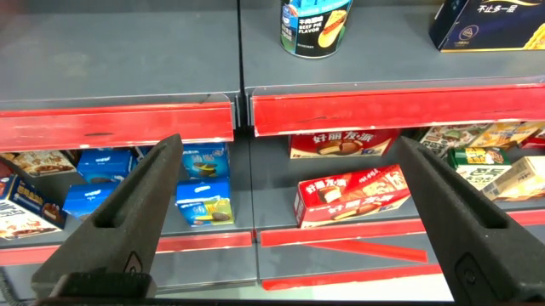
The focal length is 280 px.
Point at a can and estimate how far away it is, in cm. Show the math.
Pixel: (315, 18)
Endpoints: (281, 29), (344, 29)
Span in the image = 344 − 281 = 63 px
True span ≈ 6.6 cm
Distance = focal length × true span ÷ span in the image = 280 × 6.6 ÷ 63 = 29.3 cm
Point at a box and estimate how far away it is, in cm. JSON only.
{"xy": [337, 198], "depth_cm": 52.9}
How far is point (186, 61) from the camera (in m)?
0.292
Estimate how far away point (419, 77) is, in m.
0.280
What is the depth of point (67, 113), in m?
0.254
